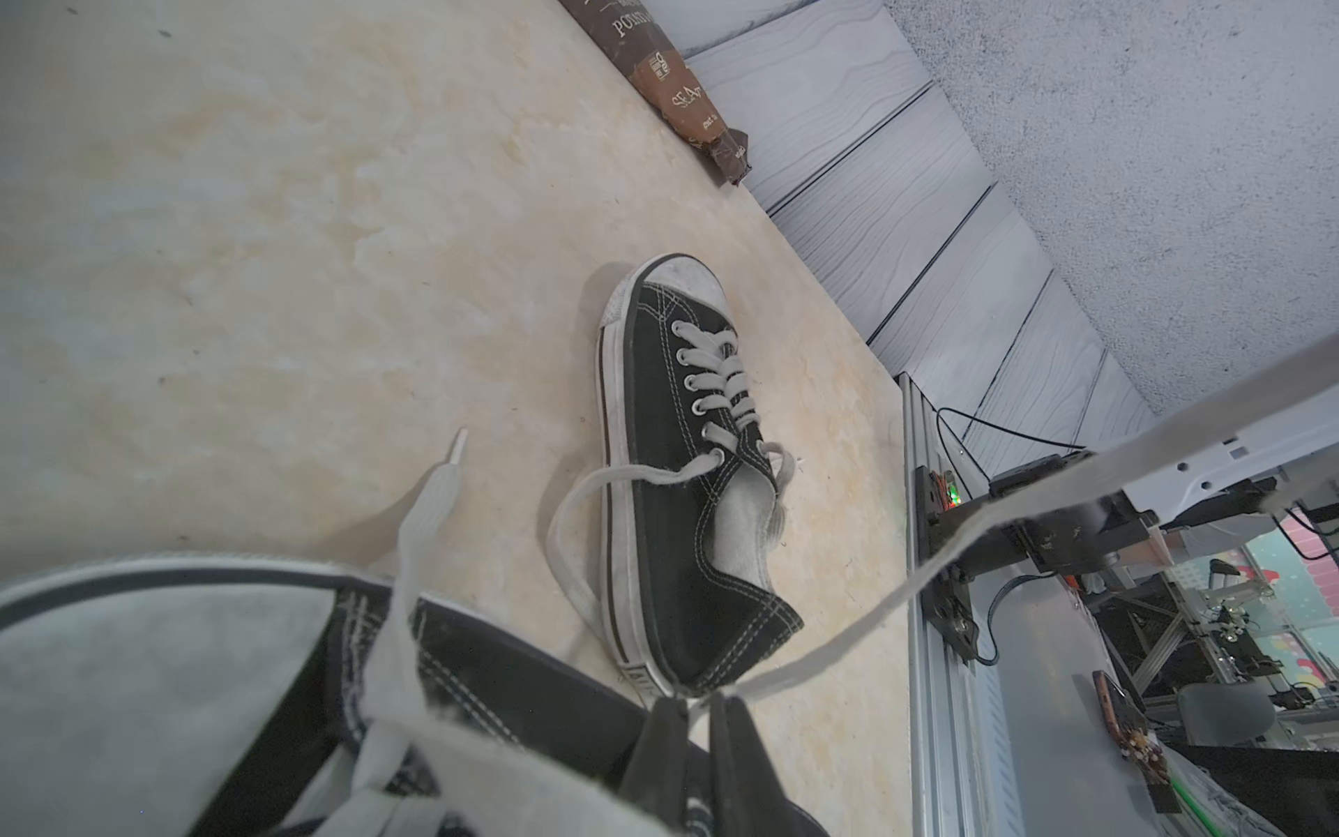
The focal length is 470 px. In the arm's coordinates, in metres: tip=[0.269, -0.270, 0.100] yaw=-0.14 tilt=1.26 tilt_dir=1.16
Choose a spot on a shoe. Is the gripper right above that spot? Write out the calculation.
Shoe: pixel (690, 614)
Going straight down, the gripper lands at: (509, 760)
Error right in the image ≈ 0.053 m
Error up in the image ≈ 0.048 m
Image right, in the arm's axes = (cos(yaw), sin(yaw)) = (cos(-0.14), sin(-0.14)) = (0.990, -0.140)
Image up, in the arm's axes = (-sin(yaw), cos(yaw)) = (0.140, 0.990)
Move = error right × image right + error up × image up = 0.053 × (0.990, -0.140) + 0.048 × (0.140, 0.990) = (0.059, 0.040) m
Target = tip + move = (0.269, -0.270) + (0.059, 0.040) = (0.328, -0.230) m
Distance to move = √(0.059² + 0.040²) = 0.071 m
Lined up (within 0.02 m)? 0.071 ≥ 0.02, so no
